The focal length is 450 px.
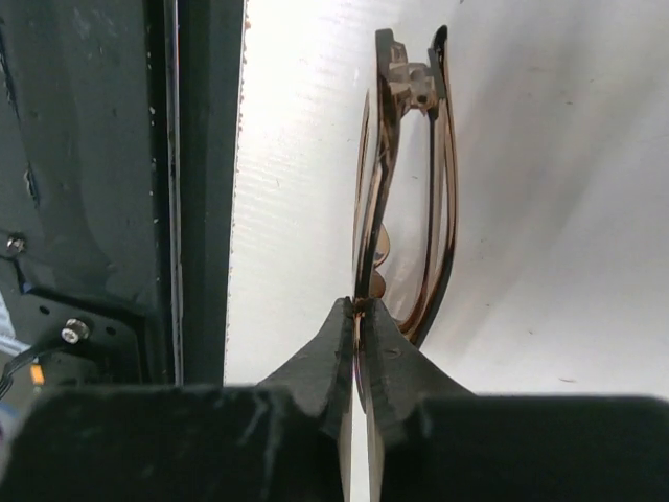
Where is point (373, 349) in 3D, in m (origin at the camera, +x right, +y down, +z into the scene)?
(0.008, 0.021, 0.097)

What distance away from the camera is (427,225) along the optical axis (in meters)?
0.18

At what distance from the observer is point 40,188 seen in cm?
21.9

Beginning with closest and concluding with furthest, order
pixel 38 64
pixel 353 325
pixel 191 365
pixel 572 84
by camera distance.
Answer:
pixel 353 325 < pixel 572 84 < pixel 38 64 < pixel 191 365

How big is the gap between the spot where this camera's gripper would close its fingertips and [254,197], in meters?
0.07

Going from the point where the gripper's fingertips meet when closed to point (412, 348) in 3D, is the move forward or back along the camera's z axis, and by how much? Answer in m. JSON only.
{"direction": "back", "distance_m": 0.054}

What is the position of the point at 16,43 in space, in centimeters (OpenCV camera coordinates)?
(-12.4, -8.1, 18.2)

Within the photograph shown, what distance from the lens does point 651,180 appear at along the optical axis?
5.86 inches

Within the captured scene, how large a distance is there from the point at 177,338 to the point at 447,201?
17.8cm

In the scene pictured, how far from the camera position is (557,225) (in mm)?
166

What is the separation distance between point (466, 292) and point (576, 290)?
1.74 inches

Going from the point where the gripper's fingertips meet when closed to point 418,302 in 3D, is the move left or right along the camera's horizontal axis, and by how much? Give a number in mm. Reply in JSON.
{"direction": "right", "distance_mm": 31}

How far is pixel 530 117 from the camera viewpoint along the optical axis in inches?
5.84

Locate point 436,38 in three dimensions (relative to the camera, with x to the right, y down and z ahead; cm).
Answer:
(3.2, -6.8, 14.2)

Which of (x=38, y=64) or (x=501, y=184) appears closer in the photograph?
(x=501, y=184)

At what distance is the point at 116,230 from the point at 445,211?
0.517 feet

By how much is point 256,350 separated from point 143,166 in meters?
0.11

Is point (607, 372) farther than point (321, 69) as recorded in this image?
Yes

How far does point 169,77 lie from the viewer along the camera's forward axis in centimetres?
18.0

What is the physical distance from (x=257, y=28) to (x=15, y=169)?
0.14 meters

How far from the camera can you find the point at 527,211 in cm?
16.6

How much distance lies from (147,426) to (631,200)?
0.17 meters

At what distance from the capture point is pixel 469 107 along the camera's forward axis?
15.1 cm

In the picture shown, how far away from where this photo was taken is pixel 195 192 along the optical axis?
0.20 metres

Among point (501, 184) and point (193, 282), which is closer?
point (501, 184)

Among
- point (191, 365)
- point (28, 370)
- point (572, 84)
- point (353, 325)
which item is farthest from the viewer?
point (28, 370)

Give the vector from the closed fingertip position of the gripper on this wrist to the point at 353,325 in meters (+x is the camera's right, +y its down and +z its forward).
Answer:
(-0.001, 0.003, -0.034)
